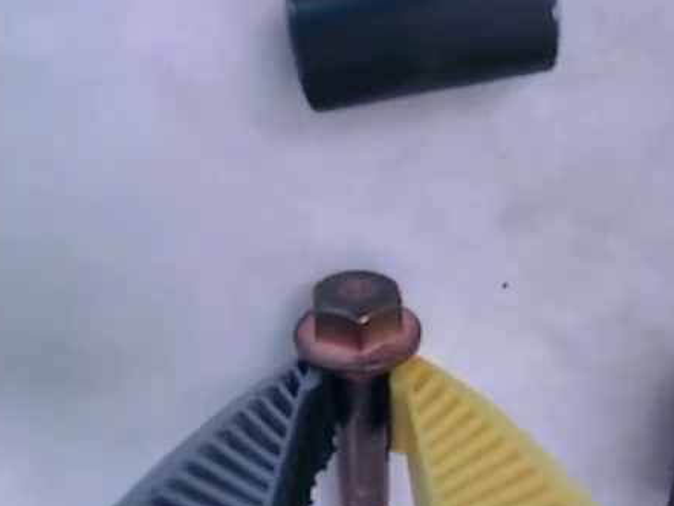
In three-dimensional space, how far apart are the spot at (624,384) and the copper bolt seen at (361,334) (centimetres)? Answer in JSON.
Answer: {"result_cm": 5.6}
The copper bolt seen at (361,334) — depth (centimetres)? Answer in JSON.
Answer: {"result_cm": 11.0}
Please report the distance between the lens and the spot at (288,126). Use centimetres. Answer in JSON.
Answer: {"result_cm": 11.6}
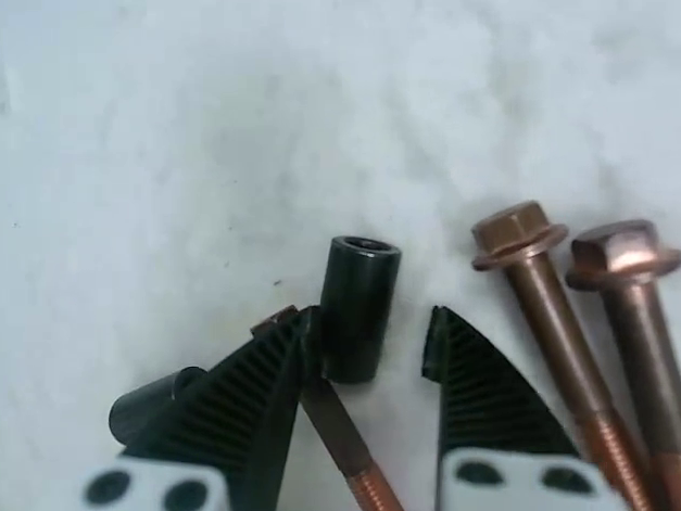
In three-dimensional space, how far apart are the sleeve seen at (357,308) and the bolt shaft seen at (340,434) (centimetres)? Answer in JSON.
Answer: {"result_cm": 3.8}
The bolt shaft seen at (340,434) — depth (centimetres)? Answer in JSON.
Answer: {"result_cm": 13.5}
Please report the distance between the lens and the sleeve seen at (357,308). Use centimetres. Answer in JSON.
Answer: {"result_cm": 12.4}
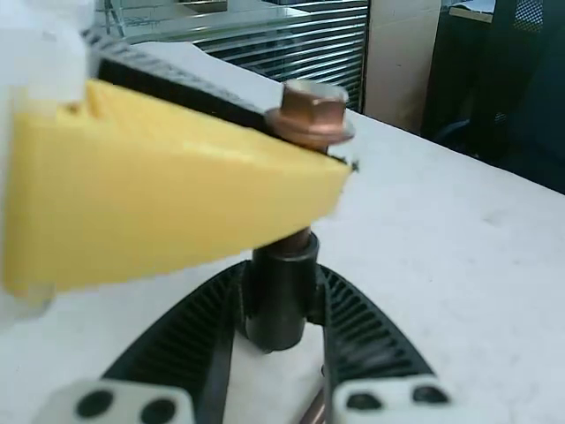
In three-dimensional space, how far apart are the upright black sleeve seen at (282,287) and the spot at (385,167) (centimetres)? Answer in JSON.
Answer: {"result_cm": 29.9}
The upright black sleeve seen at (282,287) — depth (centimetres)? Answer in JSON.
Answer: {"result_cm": 11.7}
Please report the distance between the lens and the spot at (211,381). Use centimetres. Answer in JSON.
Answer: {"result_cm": 8.6}
